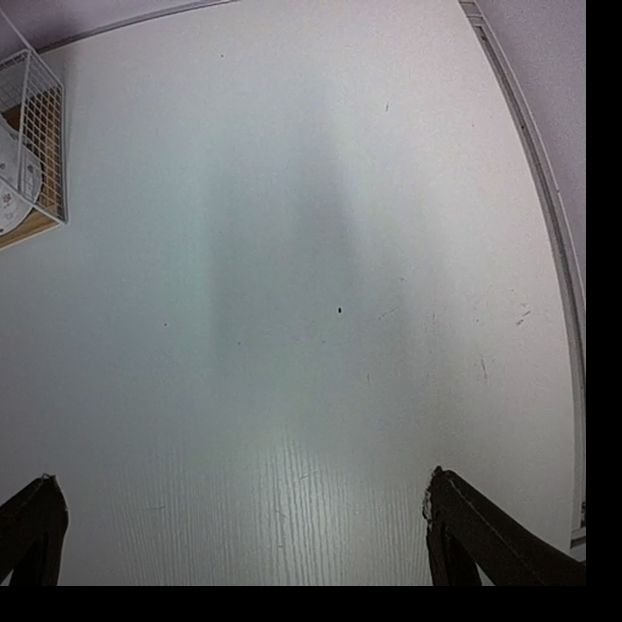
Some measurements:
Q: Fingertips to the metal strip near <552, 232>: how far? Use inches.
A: 15.4
